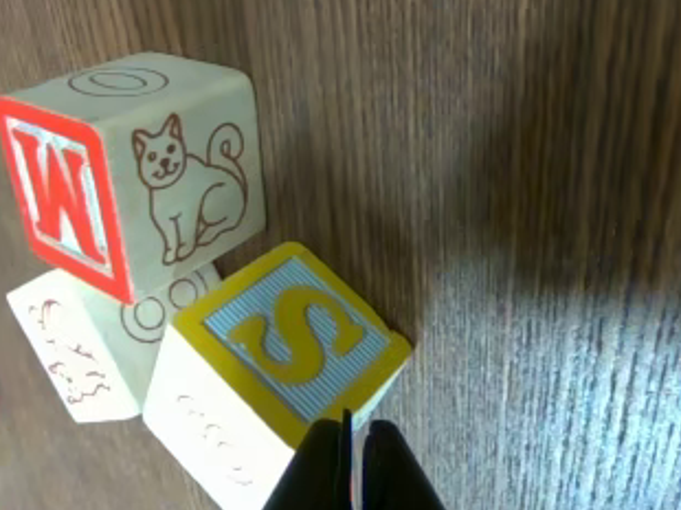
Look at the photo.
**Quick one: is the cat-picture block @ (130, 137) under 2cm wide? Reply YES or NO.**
NO

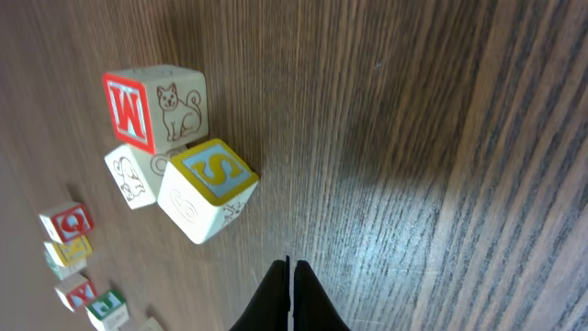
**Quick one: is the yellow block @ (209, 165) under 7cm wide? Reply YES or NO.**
YES

